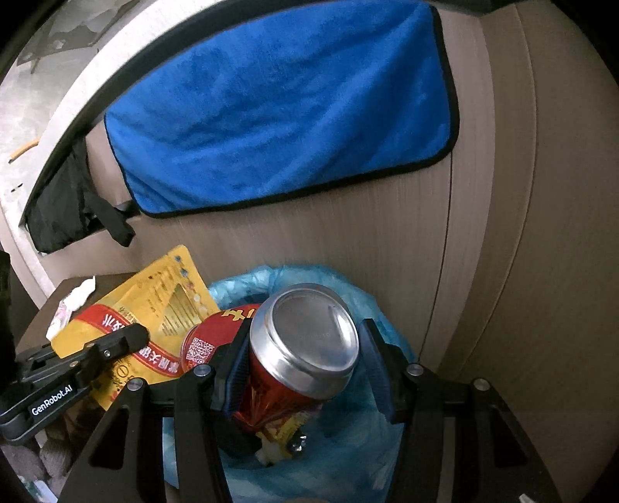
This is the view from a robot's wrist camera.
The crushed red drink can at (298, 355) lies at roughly 3.6 in from the camera.
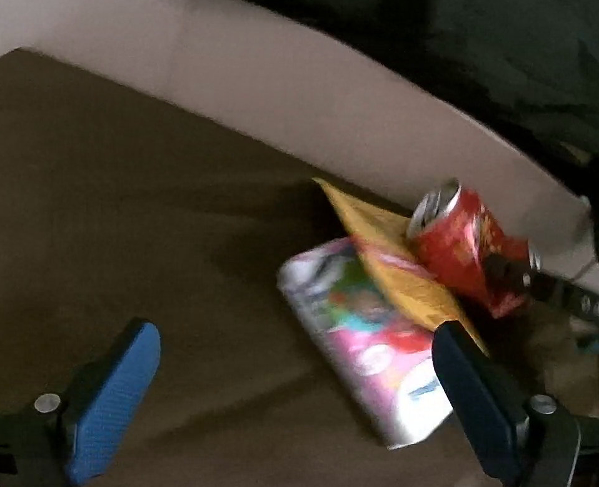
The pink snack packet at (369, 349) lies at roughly 6.9 in from the camera.
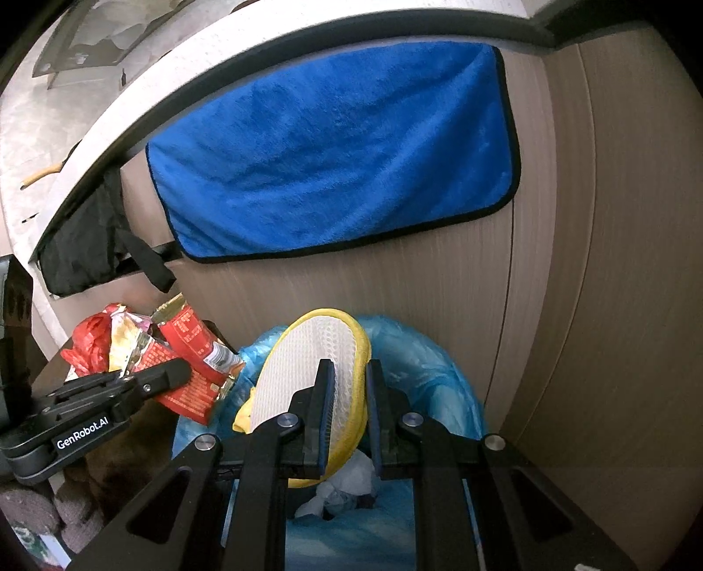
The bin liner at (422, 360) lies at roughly 8.1 in from the camera.
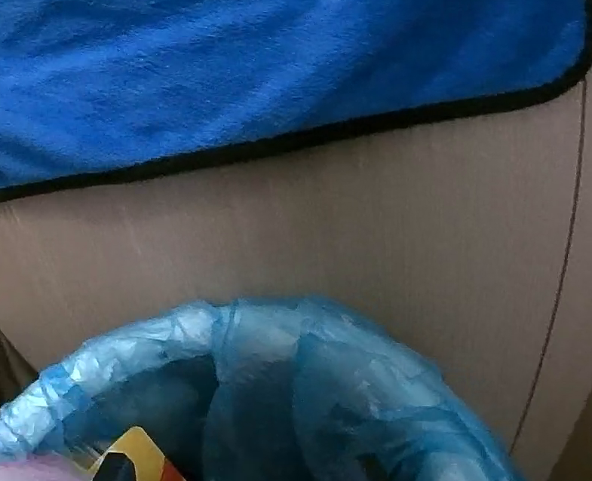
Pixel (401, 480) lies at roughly 5.8 in from the camera.
